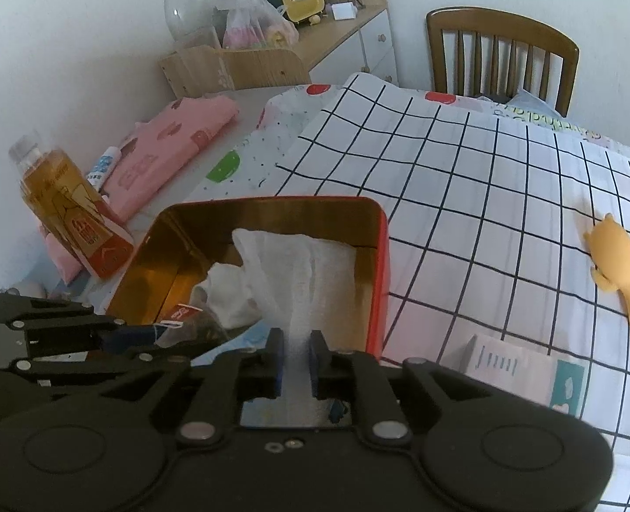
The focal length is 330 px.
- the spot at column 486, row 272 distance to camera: 8.9in
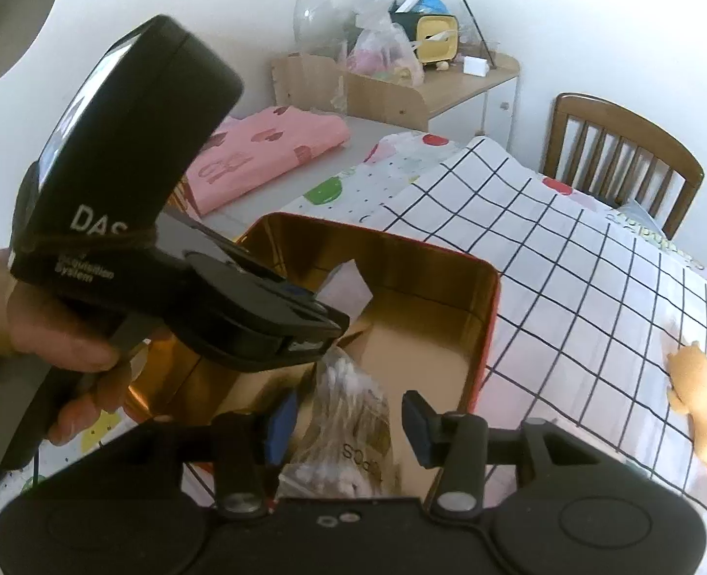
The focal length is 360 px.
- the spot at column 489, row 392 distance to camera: 9.2in
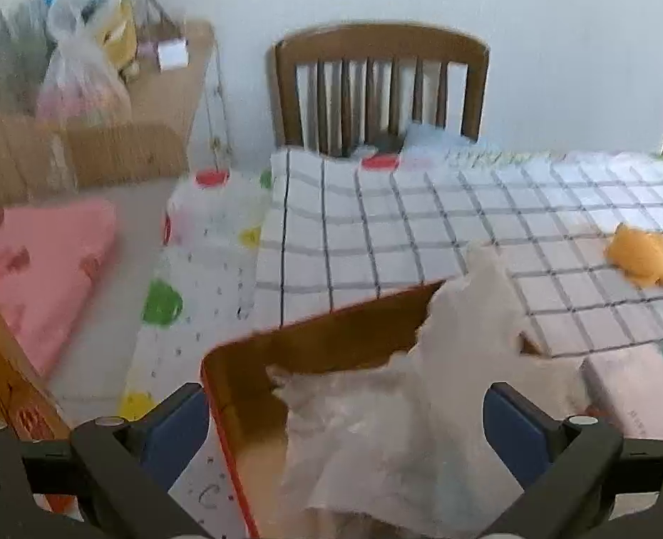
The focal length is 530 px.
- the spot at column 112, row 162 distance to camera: 23.0in
